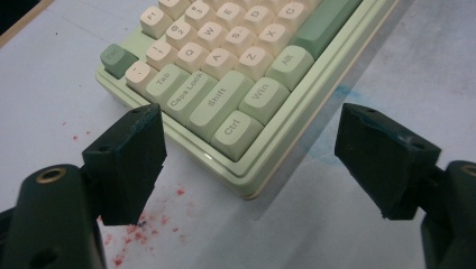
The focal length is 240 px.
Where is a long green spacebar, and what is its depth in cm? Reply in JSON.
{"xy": [326, 20], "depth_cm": 13.2}
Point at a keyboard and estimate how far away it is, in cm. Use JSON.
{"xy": [240, 64], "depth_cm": 13.4}
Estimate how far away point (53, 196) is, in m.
0.06
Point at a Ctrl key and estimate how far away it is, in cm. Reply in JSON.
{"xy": [240, 129], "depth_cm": 11.7}
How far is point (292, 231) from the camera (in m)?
0.12
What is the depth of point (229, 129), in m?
0.12
